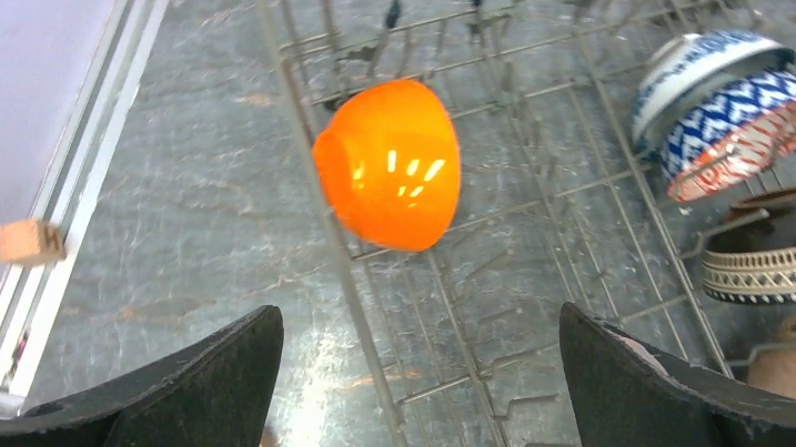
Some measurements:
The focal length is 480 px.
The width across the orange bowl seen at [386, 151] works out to 9 cm.
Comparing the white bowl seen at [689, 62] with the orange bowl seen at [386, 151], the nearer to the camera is the orange bowl.
